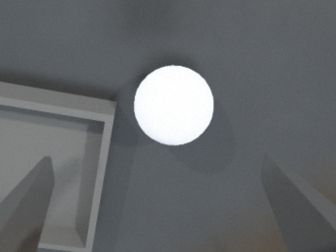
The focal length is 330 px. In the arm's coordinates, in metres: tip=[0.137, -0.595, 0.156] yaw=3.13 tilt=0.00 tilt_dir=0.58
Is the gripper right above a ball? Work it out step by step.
Ball: at (174, 105)
Spot straight below the gripper: (150, 61)
Gap right in the image ≈ 0.016 m
Gap up in the image ≈ -0.014 m
Image right, in the arm's axes = (cos(yaw), sin(yaw)) = (cos(3.13), sin(3.13)) = (-1.000, 0.012)
Image up, in the arm's axes = (-sin(yaw), cos(yaw)) = (-0.012, -1.000)
Move = gap right × image right + gap up × image up = 0.016 × (-1.000, 0.012) + (-0.014) × (-0.012, -1.000) = (-0.016, 0.014) m
Target = tip + move = (0.137, -0.595) + (-0.016, 0.014) = (0.121, -0.581) m
Distance to move = √((-0.016)² + 0.014²) = 0.021 m
Lined up (within 0.02 m)? 0.021 ≥ 0.02, so no
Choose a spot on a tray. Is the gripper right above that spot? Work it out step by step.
Tray: at (2, 151)
Spot straight below the gripper: (150, 61)
Gap right in the image ≈ -0.150 m
Gap up in the image ≈ -0.091 m
Image right, in the arm's axes = (cos(yaw), sin(yaw)) = (cos(3.13), sin(3.13)) = (-1.000, 0.012)
Image up, in the arm's axes = (-sin(yaw), cos(yaw)) = (-0.012, -1.000)
Move = gap right × image right + gap up × image up = -0.150 × (-1.000, 0.012) + (-0.091) × (-0.012, -1.000) = (0.151, 0.089) m
Target = tip + move = (0.137, -0.595) + (0.151, 0.089) = (0.288, -0.506) m
Distance to move = √(0.151² + 0.089²) = 0.175 m
Lined up (within 0.02 m)? 0.175 ≥ 0.02, so no
